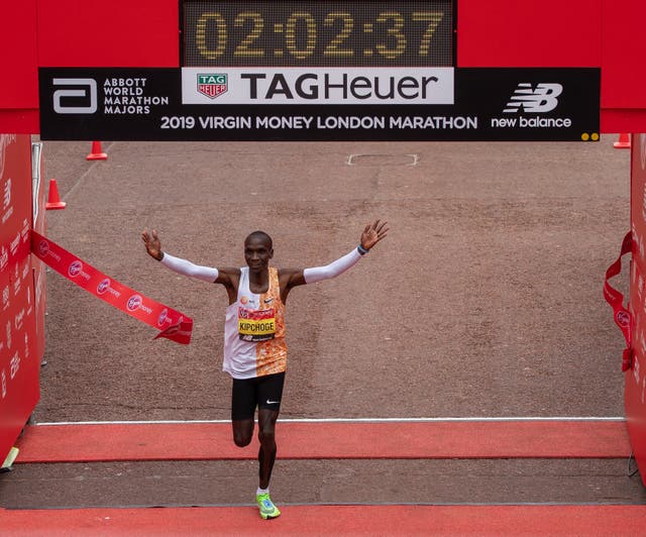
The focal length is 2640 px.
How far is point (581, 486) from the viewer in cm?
1961

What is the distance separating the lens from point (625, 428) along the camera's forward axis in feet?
72.0

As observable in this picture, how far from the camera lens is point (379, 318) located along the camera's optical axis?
91.2ft

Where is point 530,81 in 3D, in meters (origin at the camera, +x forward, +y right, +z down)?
(15.82, 1.24, -1.12)

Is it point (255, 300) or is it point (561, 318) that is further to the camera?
point (561, 318)

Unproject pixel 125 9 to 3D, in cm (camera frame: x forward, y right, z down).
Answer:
(1577, -118, -155)

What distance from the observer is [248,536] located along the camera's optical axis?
17.6 metres

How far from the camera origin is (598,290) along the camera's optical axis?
29016 millimetres

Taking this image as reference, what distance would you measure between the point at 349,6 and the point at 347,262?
2.58 m

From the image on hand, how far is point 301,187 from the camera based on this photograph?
126 feet

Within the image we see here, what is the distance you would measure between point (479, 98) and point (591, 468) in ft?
17.2

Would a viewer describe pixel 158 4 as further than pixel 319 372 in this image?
No

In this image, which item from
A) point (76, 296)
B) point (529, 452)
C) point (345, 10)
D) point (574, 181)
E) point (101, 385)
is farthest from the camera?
point (574, 181)

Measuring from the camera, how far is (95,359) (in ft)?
84.7

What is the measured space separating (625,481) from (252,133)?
17.2 feet

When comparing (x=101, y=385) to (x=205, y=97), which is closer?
(x=205, y=97)

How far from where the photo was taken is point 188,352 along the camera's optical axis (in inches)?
1025

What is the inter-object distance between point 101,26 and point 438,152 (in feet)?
89.6

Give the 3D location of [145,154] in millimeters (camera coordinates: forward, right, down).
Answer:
(43719, -2936, -1882)

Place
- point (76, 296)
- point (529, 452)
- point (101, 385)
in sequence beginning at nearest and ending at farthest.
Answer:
1. point (529, 452)
2. point (101, 385)
3. point (76, 296)

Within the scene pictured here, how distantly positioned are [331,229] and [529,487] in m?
14.4

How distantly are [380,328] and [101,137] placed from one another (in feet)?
37.4

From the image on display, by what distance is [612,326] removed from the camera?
27.0 m
